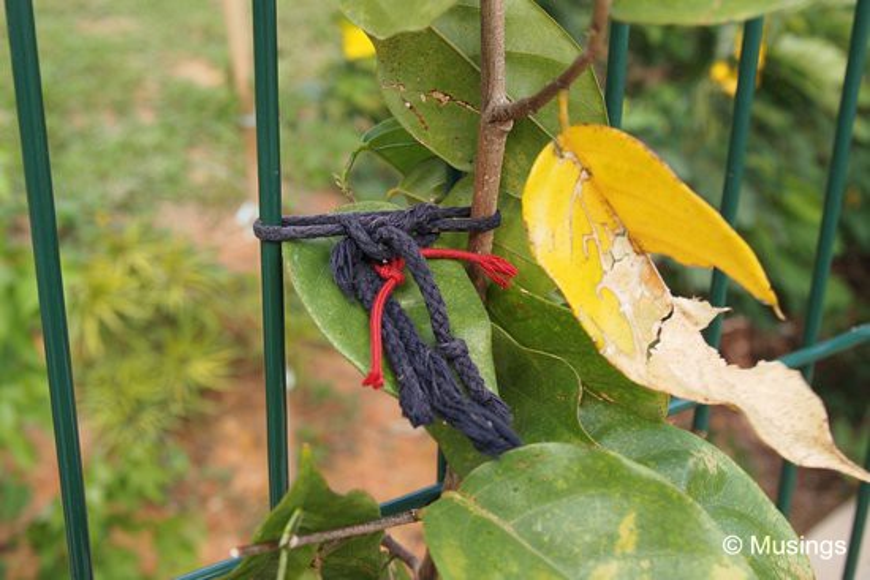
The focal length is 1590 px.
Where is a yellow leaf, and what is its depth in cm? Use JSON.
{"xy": [663, 207], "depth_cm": 34.0}
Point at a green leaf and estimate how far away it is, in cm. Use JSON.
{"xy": [356, 320], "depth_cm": 35.3}
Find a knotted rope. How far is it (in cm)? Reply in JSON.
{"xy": [393, 327], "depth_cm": 35.1}
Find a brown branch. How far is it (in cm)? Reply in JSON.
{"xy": [329, 534], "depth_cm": 35.0}
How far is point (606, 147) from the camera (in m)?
0.338
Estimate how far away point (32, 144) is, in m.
0.346
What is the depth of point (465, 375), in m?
0.349
